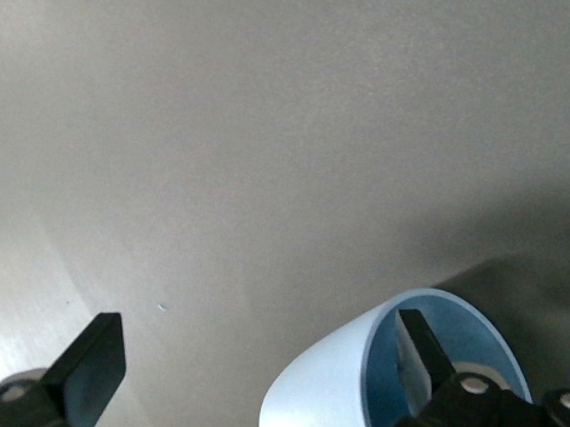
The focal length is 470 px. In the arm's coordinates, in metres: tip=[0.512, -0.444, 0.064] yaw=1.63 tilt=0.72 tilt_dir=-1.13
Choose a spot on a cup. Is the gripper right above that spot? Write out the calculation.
Cup: pixel (324, 396)
Going straight down, the gripper lands at: (368, 255)
Offset right in the image ≈ 0.021 m (measured parallel to the ground, though from here the point appears left of the landing spot)
Offset up in the image ≈ -0.019 m
Image right, in the arm's axes = (cos(yaw), sin(yaw)) = (cos(1.63), sin(1.63)) = (-0.059, 0.998)
Image up, in the arm's axes = (-sin(yaw), cos(yaw)) = (-0.998, -0.059)
Move = offset right · image right + offset up · image up = 0.021 · (-0.059, 0.998) + (-0.019) · (-0.998, -0.059) = (0.018, 0.022) m
New position = tip + move = (0.512, -0.444) + (0.018, 0.022) = (0.530, -0.422) m
Length of the move = √(0.018² + 0.022²) = 0.028 m
Lined up (within 0.02 m)? 0.028 ≥ 0.02, so no
